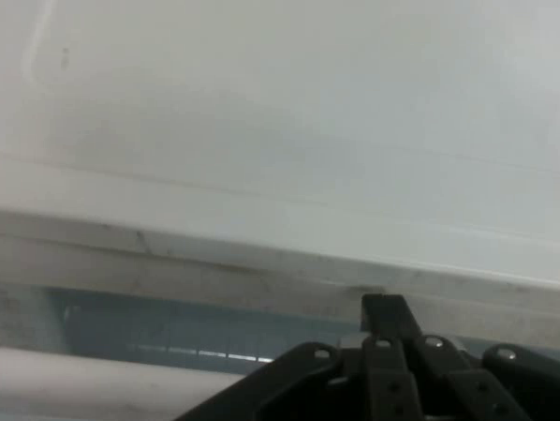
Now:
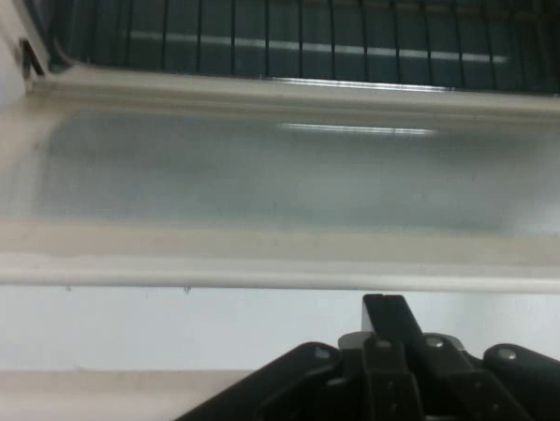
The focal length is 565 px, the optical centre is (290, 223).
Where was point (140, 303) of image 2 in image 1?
out of view
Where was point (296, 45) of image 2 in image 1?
hidden
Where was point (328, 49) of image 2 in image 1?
hidden
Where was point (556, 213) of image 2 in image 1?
out of view
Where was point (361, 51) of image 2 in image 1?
hidden
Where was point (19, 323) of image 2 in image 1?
out of view
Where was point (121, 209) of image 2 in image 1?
out of view
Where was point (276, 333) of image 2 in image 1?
out of view
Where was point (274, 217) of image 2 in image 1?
out of view
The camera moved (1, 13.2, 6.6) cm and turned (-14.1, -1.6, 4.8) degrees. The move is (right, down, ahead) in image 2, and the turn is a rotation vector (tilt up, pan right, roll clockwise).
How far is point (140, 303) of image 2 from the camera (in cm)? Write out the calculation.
Match in image 1: out of view, so can't triangulate
Depth ≈ 37.2 cm
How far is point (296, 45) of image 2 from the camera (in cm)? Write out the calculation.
Match in image 1: hidden, so can't triangulate
Depth ≈ 41.3 cm
